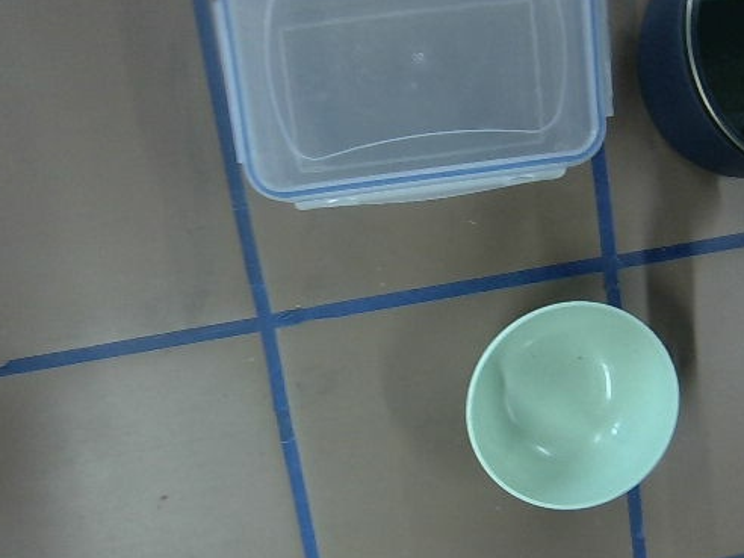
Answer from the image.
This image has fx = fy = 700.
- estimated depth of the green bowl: 48.7 cm
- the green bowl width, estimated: 13.4 cm
